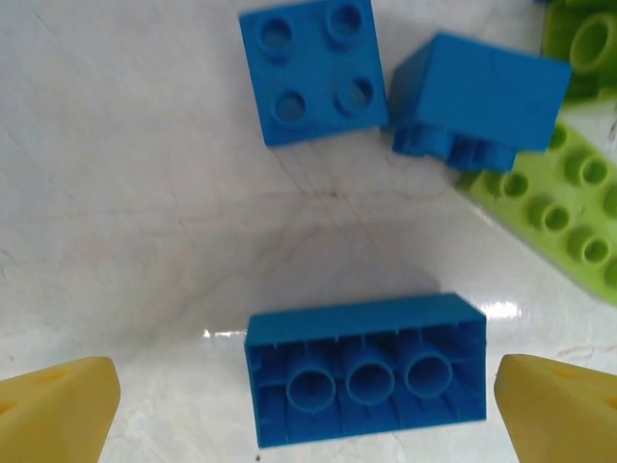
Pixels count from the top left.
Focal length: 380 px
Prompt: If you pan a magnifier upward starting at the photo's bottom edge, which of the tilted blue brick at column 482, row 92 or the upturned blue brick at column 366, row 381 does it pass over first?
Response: the upturned blue brick

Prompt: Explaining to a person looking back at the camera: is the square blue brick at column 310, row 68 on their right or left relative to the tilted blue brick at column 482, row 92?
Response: right

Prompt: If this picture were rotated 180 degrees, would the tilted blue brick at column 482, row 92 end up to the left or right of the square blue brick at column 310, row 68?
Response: left

